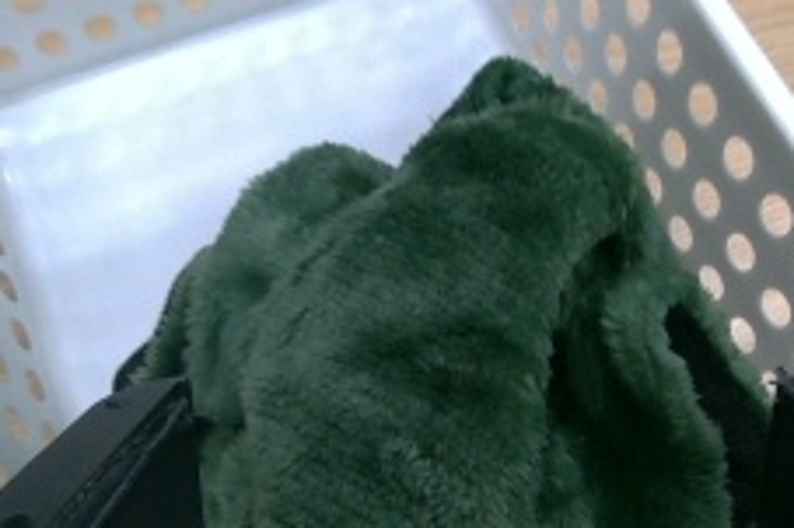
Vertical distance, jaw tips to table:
0.08 m
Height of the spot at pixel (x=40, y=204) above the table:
0.00 m
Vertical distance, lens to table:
0.19 m
